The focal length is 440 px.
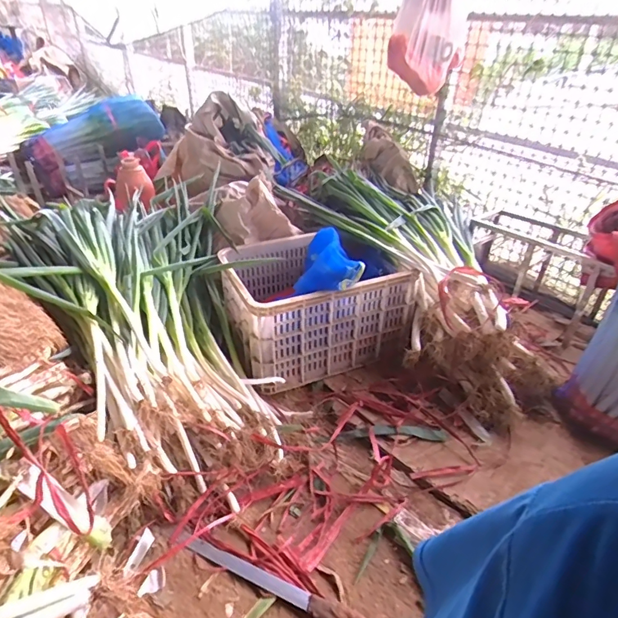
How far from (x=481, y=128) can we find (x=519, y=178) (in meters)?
0.285

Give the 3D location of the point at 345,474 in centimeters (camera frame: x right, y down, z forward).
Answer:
(9.0, 40.3, 107.6)

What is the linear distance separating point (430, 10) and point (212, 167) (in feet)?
3.014

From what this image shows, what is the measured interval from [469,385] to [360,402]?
307mm

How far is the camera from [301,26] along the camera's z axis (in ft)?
7.524

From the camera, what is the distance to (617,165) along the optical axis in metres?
1.522

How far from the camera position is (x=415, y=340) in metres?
1.305

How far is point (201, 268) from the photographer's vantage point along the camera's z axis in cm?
130.8

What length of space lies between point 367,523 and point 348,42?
83.74 inches

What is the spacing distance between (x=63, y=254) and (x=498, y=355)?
123.8cm

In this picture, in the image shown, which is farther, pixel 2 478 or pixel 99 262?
pixel 99 262

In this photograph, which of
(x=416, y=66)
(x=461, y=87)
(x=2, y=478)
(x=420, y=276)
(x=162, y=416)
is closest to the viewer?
(x=2, y=478)

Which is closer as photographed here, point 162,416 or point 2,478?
point 2,478

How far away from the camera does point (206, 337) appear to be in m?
1.232

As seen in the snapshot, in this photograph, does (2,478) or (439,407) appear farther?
(439,407)

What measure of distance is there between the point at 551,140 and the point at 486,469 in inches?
51.96

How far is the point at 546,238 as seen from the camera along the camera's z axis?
173.0 centimetres

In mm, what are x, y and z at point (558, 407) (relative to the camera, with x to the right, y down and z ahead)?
(714, 282, 1262)

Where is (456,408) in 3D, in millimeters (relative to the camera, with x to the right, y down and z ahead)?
(398, 270, 1193)

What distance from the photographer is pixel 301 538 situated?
3.123 feet

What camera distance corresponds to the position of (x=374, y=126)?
2082 millimetres

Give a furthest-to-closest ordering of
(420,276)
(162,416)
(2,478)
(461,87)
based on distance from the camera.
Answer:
(461,87) → (420,276) → (162,416) → (2,478)

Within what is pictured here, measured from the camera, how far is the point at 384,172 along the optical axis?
2.132 meters
